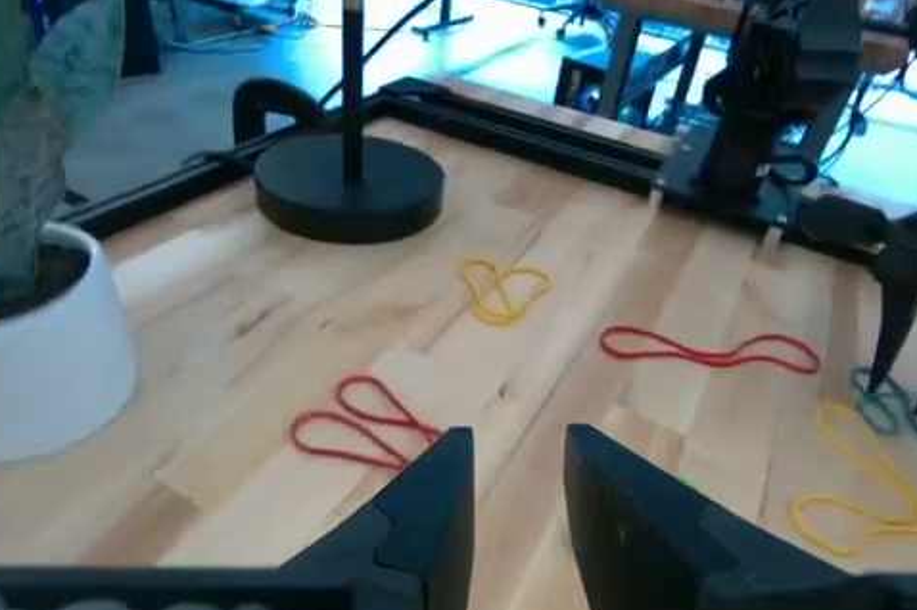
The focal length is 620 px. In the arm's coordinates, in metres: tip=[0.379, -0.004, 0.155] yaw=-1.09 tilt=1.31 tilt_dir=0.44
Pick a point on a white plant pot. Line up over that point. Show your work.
White plant pot: at (0, 388)
Where the gripper would land: below the image
Error right in the image ≈ -0.192 m
Error up in the image ≈ 0.122 m
Image right, in the arm's axes = (cos(yaw), sin(yaw)) = (cos(-1.09), sin(-1.09)) = (0.462, -0.887)
Image up, in the arm's axes = (-sin(yaw), cos(yaw)) = (0.887, 0.462)
Move = error right × image right + error up × image up = -0.192 × (0.462, -0.887) + 0.122 × (0.887, 0.462) = (0.020, 0.227) m
Target = tip + move = (0.379, -0.004) + (0.020, 0.227) = (0.399, 0.223) m
Length of the move = √(0.020² + 0.227²) = 0.228 m
Already lined up (within 0.02 m)? 0.228 ≥ 0.02, so no
